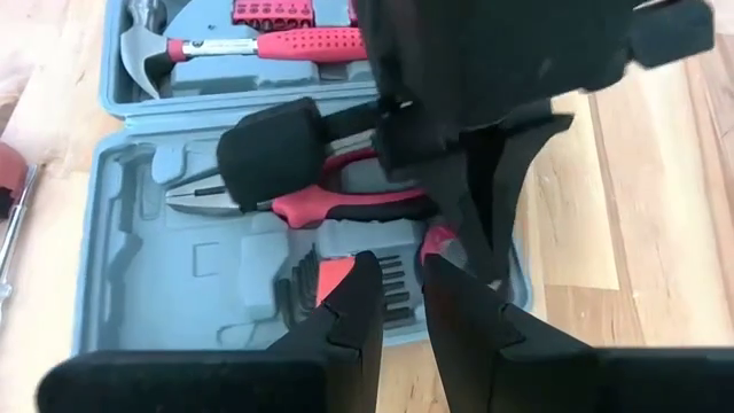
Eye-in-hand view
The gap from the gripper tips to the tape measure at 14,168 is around 21.2 cm.
